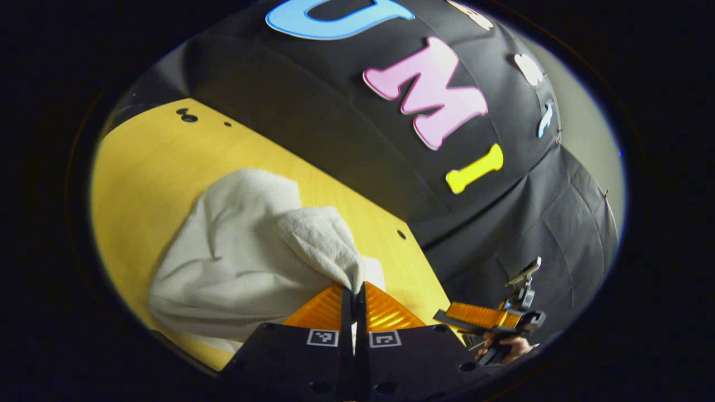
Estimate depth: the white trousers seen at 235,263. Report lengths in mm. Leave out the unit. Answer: 130
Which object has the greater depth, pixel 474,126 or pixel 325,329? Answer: pixel 474,126
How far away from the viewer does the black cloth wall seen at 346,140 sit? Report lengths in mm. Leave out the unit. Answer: 430
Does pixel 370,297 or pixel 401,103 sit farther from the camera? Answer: pixel 401,103
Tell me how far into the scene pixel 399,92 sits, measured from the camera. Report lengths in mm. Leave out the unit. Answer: 322
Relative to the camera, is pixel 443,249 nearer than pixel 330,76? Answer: nope
